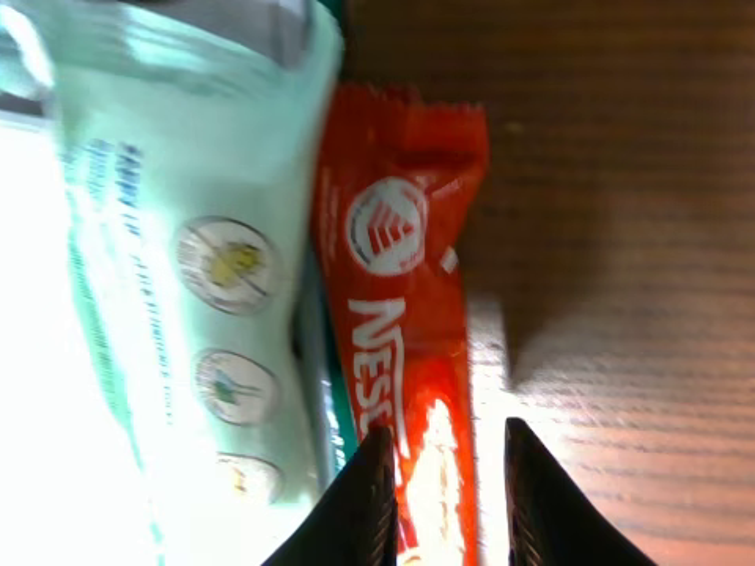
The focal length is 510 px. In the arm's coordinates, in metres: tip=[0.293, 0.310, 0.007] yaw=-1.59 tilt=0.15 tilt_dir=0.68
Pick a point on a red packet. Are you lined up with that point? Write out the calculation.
Red packet: at (405, 147)
Spot straight below the gripper: (442, 425)
Error right in the image ≈ -0.007 m
Error up in the image ≈ 0.057 m
Image right, in the arm's axes = (cos(yaw), sin(yaw)) = (cos(-1.59), sin(-1.59)) = (-0.019, -1.000)
Image up, in the arm's axes = (-sin(yaw), cos(yaw)) = (1.000, -0.019)
Move = error right · image right + error up · image up = -0.007 · (-0.019, -1.000) + 0.057 · (1.000, -0.019) = (0.057, 0.006) m
Goal = tip + move = (0.293, 0.310) + (0.057, 0.006) = (0.350, 0.316) m
Length of the move = √(0.057² + 0.006²) = 0.057 m
Lined up (within 0.02 m)? 0.057 ≥ 0.02, so no
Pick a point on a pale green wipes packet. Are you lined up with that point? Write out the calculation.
Pale green wipes packet: at (187, 123)
Spot straight below the gripper: (442, 425)
Error right in the image ≈ -0.037 m
Error up in the image ≈ 0.061 m
Image right, in the arm's axes = (cos(yaw), sin(yaw)) = (cos(-1.59), sin(-1.59)) = (-0.019, -1.000)
Image up, in the arm's axes = (-sin(yaw), cos(yaw)) = (1.000, -0.019)
Move = error right · image right + error up · image up = -0.037 · (-0.019, -1.000) + 0.061 · (1.000, -0.019) = (0.062, 0.036) m
Goal = tip + move = (0.293, 0.310) + (0.062, 0.036) = (0.355, 0.346) m
Length of the move = √(0.062² + 0.036²) = 0.072 m
Lined up (within 0.02 m)? 0.072 ≥ 0.02, so no
